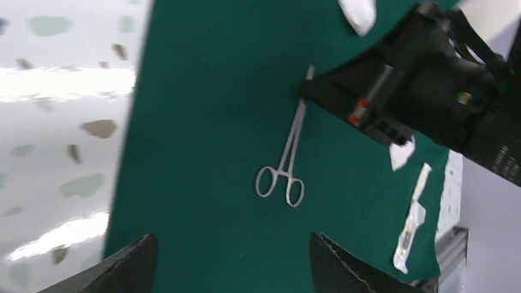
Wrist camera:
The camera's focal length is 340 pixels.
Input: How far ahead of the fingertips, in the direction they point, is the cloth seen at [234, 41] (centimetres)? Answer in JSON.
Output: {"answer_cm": 18.4}
